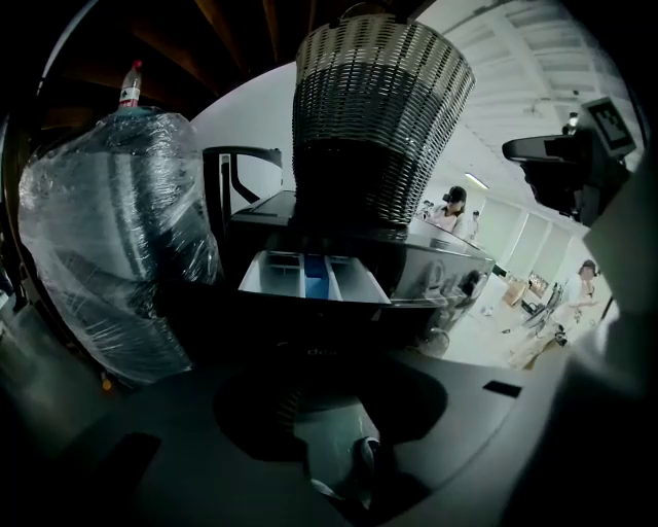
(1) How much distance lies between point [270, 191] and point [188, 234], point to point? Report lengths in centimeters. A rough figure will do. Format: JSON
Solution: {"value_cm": 66}
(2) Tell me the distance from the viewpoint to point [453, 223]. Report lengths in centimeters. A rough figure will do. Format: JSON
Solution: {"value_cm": 125}
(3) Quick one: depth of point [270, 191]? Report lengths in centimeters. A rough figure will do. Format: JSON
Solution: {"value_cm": 94}
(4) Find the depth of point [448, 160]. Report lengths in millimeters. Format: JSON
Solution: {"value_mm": 2355}
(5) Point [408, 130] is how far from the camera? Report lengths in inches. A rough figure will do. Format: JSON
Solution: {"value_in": 8}
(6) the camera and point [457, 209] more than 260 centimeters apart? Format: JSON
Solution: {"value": false}
